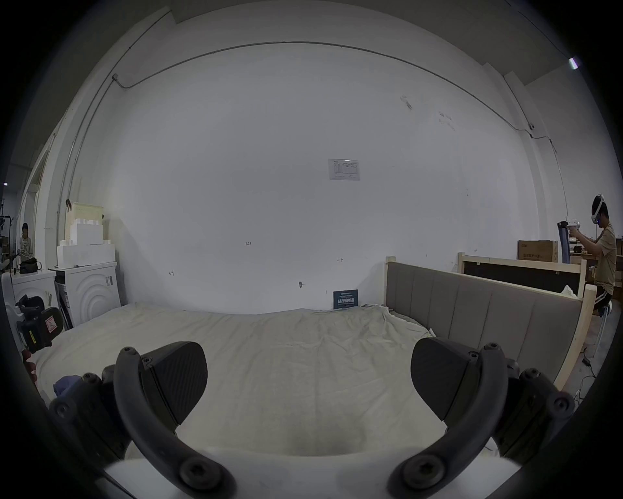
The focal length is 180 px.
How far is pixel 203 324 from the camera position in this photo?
34.38 inches

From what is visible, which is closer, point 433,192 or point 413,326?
point 413,326

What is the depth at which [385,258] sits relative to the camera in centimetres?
119.6

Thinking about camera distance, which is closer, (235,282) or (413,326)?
(413,326)

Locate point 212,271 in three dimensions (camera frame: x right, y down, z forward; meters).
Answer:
(-0.680, 0.144, 1.145)

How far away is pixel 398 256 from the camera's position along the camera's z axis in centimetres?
126.4

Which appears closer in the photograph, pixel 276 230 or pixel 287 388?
pixel 287 388

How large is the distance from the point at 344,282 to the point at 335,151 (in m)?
0.93

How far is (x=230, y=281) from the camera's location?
1.16m

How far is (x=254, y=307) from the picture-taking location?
46.28 inches

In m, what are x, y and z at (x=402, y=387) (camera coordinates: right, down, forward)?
(0.271, 0.410, 0.408)

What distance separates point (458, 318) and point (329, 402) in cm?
52.5

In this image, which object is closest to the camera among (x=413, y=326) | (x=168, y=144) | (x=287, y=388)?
(x=287, y=388)

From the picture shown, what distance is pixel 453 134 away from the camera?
51.11 inches

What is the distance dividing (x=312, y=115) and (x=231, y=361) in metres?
1.59

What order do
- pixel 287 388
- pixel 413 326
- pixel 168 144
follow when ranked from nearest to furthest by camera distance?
pixel 287 388 < pixel 413 326 < pixel 168 144

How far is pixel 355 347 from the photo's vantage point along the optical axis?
681 millimetres

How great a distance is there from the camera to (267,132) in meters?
1.15

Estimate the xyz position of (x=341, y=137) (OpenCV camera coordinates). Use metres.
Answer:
(0.222, -0.831, 1.199)

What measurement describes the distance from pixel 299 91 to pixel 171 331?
1.89 metres

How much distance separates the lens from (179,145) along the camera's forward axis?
1078 millimetres

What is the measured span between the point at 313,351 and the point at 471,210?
1.87 metres

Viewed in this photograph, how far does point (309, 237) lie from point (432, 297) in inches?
31.85
